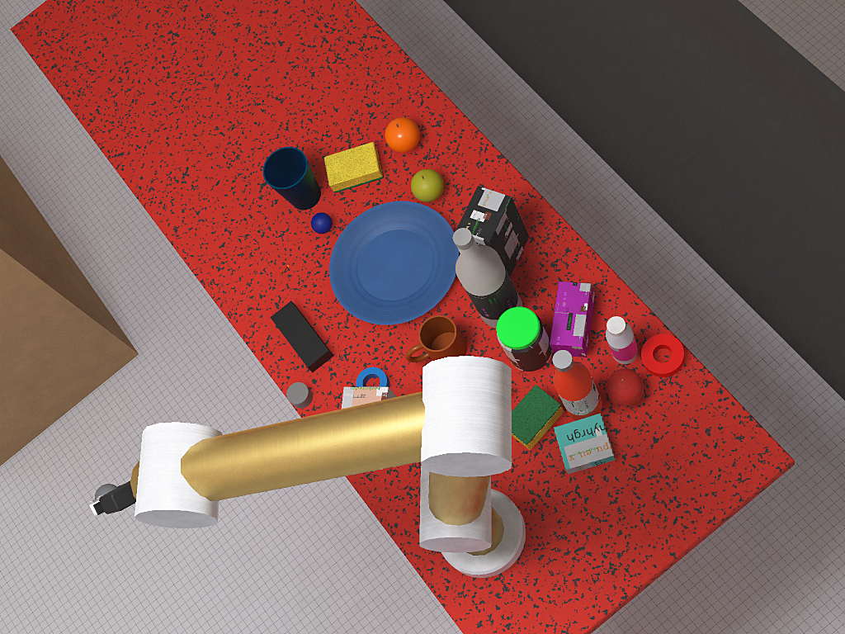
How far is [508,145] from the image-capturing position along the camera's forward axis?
10.861 ft

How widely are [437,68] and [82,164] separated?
39.12 inches

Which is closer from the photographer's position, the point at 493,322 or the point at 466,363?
the point at 466,363

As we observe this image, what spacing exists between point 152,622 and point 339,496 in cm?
51.9

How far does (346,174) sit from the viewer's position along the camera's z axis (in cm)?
250.1

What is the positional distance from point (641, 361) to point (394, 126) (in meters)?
0.637

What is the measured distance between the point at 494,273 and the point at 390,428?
1.987 ft

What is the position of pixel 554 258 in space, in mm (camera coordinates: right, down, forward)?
(231, -102, 2370)

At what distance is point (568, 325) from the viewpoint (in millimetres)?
2259

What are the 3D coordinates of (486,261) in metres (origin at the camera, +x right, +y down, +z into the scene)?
(0.102, -0.089, 2.155)

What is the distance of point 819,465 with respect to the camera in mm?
2840

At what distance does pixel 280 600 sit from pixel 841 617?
120.5 cm

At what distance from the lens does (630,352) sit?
222.5cm

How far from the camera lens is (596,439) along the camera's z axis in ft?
7.226

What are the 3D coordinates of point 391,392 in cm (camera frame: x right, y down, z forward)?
(-4.9, 12.0, 214.9)

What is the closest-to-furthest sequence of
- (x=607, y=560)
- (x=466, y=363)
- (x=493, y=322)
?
(x=466, y=363)
(x=607, y=560)
(x=493, y=322)

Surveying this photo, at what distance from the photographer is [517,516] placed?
2.182m

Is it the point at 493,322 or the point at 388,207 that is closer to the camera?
the point at 493,322

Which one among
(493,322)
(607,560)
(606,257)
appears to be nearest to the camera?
(607,560)

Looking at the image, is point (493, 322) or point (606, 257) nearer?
point (493, 322)

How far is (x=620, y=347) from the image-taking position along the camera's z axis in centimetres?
219.4

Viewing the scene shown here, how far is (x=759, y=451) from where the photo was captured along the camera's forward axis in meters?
2.156

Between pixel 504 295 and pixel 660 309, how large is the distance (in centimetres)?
90.5
